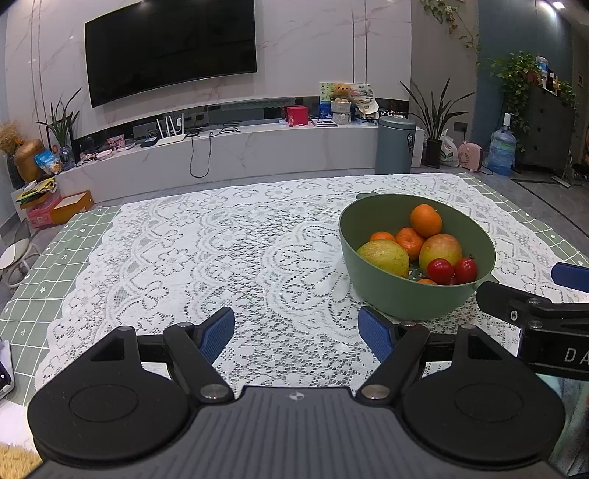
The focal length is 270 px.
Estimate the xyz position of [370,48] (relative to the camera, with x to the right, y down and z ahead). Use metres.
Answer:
(0.556, -1.470, 1.603)

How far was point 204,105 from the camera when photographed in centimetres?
168.1

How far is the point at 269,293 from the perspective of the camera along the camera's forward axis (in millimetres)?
343

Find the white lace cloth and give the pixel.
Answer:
[206, 258]

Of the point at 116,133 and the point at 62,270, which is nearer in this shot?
the point at 62,270

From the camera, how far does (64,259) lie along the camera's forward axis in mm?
406

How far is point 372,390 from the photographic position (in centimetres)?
6.1

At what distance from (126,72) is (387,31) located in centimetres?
190.9

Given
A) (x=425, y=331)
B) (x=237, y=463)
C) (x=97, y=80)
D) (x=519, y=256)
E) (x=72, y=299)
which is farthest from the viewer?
(x=97, y=80)

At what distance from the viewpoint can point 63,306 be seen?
0.31m

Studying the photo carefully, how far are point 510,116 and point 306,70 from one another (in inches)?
74.15

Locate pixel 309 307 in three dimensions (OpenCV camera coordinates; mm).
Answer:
(16, 72, 322)

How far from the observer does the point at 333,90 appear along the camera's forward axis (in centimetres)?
173.6

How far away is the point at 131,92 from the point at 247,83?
2.719 feet

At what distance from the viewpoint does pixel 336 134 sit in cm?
171.6

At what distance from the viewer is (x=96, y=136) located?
1644mm

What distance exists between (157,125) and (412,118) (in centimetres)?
197.5

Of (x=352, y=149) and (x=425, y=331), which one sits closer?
(x=425, y=331)

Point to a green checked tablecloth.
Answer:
(33, 290)
